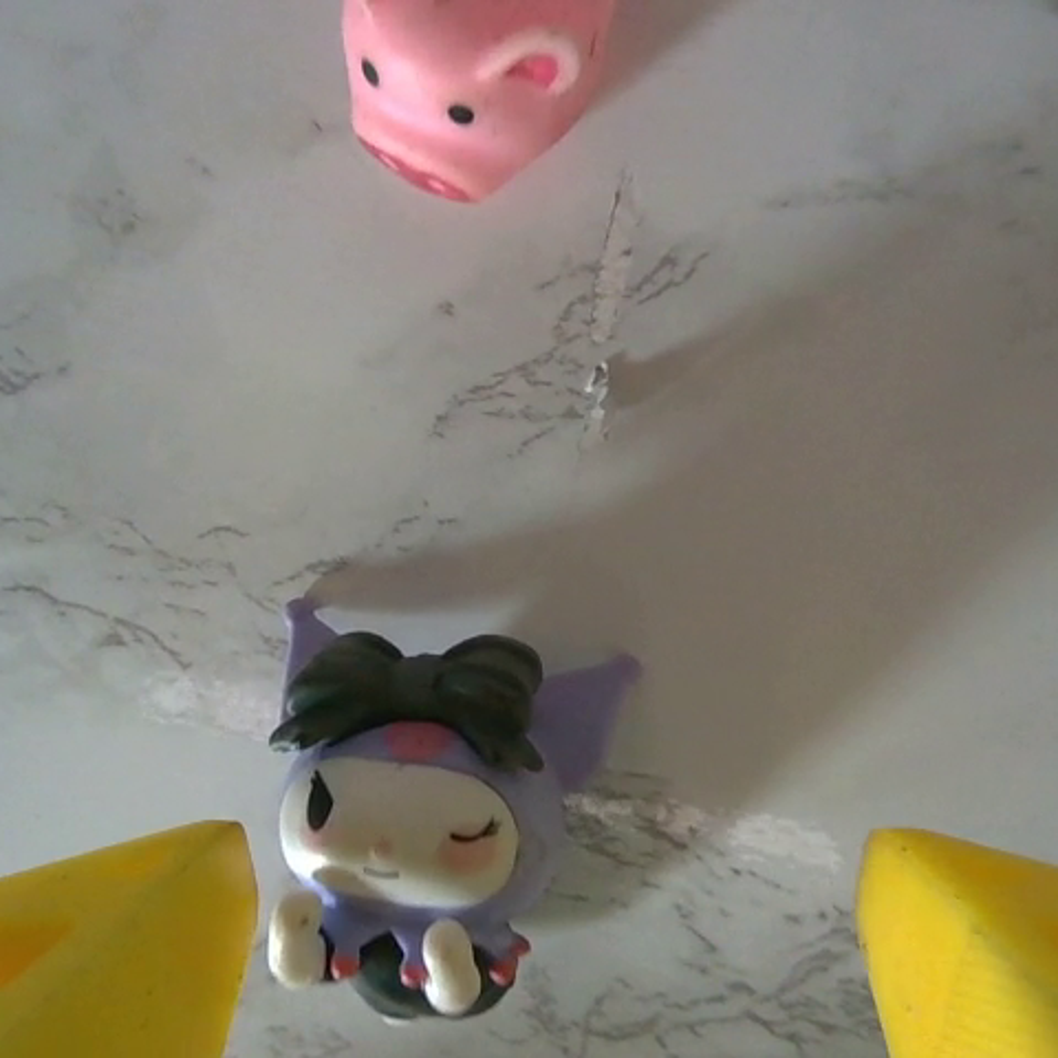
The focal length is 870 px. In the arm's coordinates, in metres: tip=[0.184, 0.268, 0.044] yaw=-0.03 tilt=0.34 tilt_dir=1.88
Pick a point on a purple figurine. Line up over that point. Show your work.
Purple figurine: pixel (408, 827)
Going straight down, the gripper lands at: (566, 829)
Gap right in the picture ≈ -0.016 m
Gap up in the picture ≈ 0.005 m
Picture right, in the arm's axes = (cos(yaw), sin(yaw)) = (cos(-0.03), sin(-0.03)) = (1.000, -0.030)
Picture up, in the arm's axes = (-sin(yaw), cos(yaw)) = (0.030, 1.000)
Move = gap right * picture right + gap up * picture up = -0.016 * (1.000, -0.030) + 0.005 * (0.030, 1.000) = (-0.016, 0.005) m
Goal = tip + move = (0.184, 0.268) + (-0.016, 0.005) = (0.168, 0.273) m
Length of the move = sqrt((-0.016)^2 + 0.005^2) = 0.017 m
Lined up before moving (within 0.02 m)? 0.017 < 0.02, so yes
